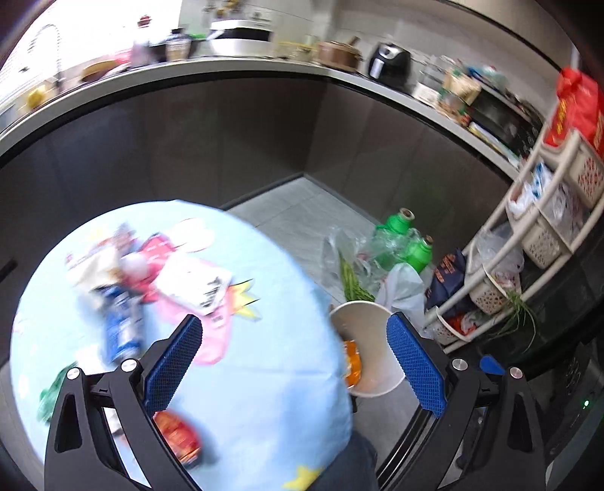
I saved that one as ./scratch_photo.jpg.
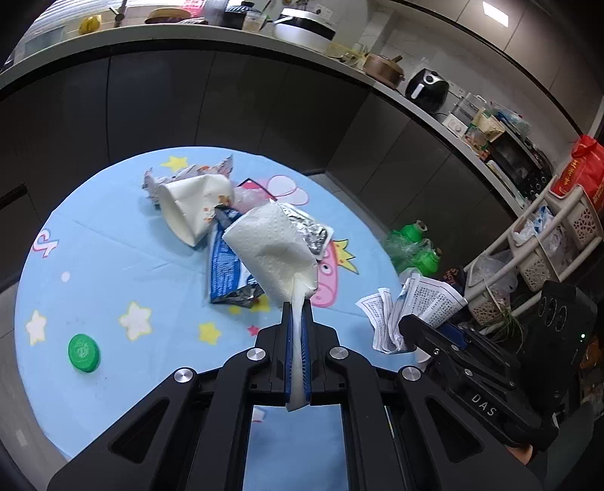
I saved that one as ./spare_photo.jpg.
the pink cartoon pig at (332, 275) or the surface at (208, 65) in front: pink cartoon pig at (332, 275)
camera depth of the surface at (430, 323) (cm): 15.7
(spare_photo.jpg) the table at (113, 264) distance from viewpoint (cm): 20.0
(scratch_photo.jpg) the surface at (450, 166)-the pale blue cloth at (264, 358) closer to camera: pale blue cloth at (264, 358)
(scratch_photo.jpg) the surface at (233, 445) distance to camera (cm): 18.1
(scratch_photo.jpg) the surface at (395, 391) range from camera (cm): 76.2
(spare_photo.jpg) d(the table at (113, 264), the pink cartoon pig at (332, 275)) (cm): 27.9
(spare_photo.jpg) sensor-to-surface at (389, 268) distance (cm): 36.5
